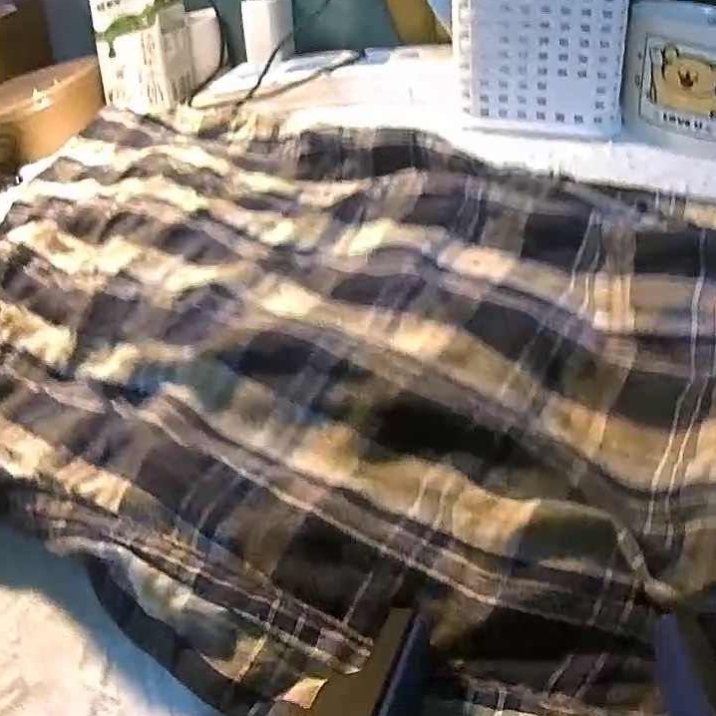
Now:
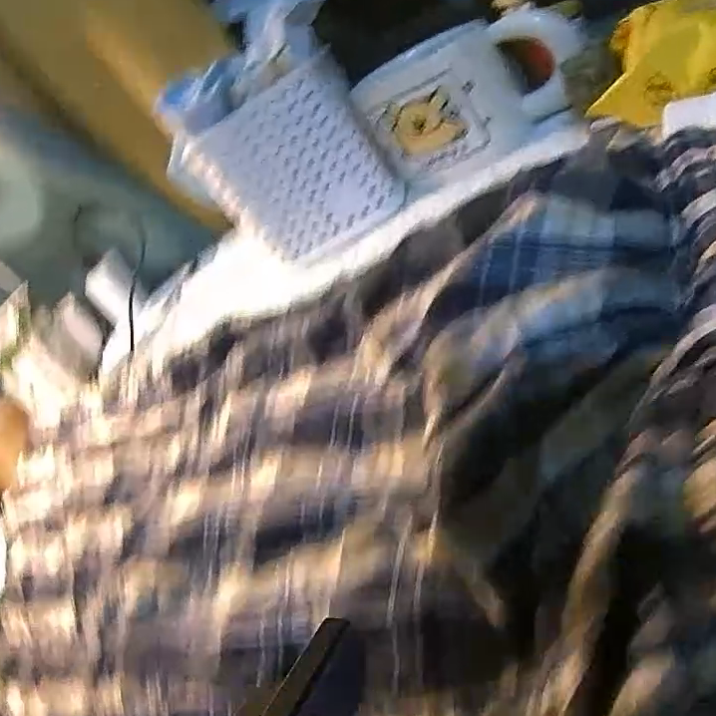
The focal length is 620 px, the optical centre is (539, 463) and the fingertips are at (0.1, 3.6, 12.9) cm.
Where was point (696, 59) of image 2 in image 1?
out of view
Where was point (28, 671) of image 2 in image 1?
out of view
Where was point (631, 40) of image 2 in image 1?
out of view
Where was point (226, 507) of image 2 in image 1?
[352, 350]
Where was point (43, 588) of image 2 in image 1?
[36, 297]
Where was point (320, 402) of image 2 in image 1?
[517, 305]
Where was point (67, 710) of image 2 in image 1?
[15, 447]
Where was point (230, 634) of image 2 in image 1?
[326, 505]
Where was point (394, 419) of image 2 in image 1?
[608, 382]
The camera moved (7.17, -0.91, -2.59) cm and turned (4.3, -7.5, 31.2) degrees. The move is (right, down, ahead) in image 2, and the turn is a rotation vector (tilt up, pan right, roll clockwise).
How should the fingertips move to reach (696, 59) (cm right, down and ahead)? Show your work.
In image 1: out of view, so can't triangulate
Depth ≈ 21.4 cm
Right of the camera ≈ 6.6 cm
Down from the camera ≈ -17.0 cm
From the fingertips = (right, down, depth) - fingertips = (6.6, -17.0, 21.4) - (0.1, 3.6, 12.9) = (6.5, -20.6, 8.5) cm
Between the fingers? no
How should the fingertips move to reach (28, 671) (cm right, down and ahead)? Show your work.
In image 1: out of view, so can't triangulate
Depth ≈ 20.2 cm
Right of the camera ≈ -23.9 cm
Down from the camera ≈ 9.7 cm
From the fingertips = (right, down, depth) - fingertips = (-23.9, 9.7, 20.2) - (0.1, 3.6, 12.9) = (-24.0, 6.1, 7.3) cm
Between the fingers? no
